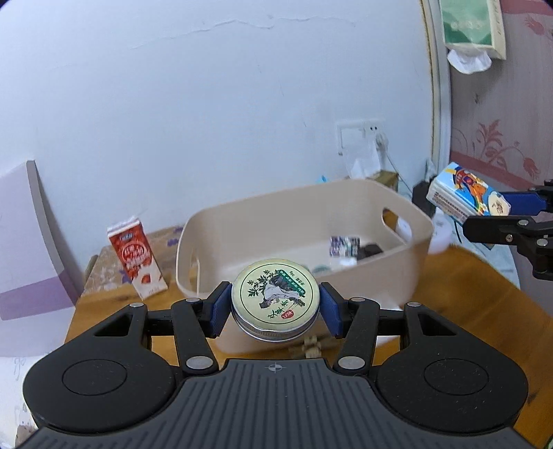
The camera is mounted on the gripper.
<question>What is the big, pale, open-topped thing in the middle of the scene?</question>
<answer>A bin or box</answer>
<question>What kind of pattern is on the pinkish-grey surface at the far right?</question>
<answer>A red floral pattern</answer>
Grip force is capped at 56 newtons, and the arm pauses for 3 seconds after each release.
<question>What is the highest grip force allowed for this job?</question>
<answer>The grip force is capped at 56 newtons.</answer>
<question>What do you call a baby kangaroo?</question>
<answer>A joey</answer>
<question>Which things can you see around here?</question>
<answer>A pale bin, a red and white carton, a round picture disc, a black gripper, a wooden table</answer>
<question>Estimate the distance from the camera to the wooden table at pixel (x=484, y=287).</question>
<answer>29.7 centimeters</answer>
